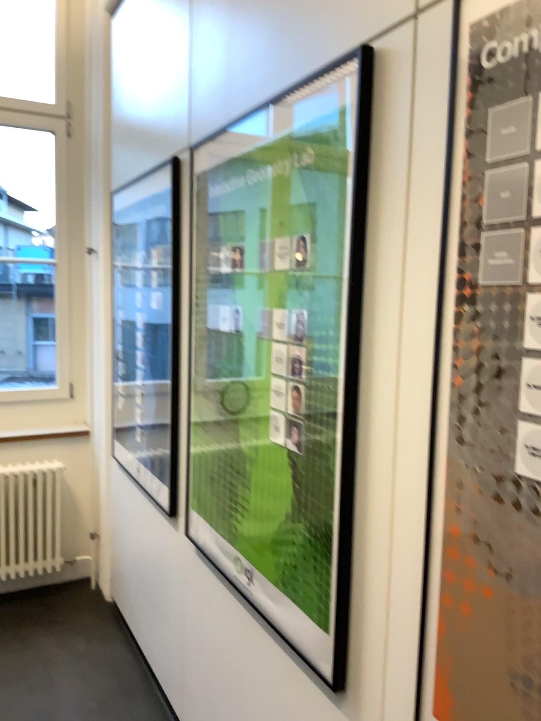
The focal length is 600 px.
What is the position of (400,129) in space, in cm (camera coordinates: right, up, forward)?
(23, 40, 109)

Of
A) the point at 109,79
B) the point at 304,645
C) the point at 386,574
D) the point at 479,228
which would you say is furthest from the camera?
the point at 109,79

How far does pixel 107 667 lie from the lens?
263cm

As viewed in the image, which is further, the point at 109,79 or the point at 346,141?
the point at 109,79

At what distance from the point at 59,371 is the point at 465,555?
307 cm

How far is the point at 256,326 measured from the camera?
5.06 ft

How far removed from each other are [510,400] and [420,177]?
16.5 inches

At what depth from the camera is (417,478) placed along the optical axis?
106cm

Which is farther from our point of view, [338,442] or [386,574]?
[338,442]

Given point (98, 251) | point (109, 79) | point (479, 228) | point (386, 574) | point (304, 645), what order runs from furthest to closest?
point (109, 79), point (98, 251), point (304, 645), point (386, 574), point (479, 228)

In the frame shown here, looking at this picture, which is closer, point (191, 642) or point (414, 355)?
point (414, 355)

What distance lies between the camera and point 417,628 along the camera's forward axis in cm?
104

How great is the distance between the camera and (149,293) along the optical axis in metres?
2.38

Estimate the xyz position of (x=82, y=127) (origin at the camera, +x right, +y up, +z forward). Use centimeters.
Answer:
(-103, 124, 331)

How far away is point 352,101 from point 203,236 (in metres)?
0.78

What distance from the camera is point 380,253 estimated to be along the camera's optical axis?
3.76 ft

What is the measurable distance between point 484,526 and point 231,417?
915 mm

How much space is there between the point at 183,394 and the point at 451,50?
130 cm

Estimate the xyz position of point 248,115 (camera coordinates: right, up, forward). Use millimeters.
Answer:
(-57, 633, 1612)

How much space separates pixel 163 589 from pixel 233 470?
0.92 meters

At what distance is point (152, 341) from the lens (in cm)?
236

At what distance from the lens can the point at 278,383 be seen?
56.2 inches

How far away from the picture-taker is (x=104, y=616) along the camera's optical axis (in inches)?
120
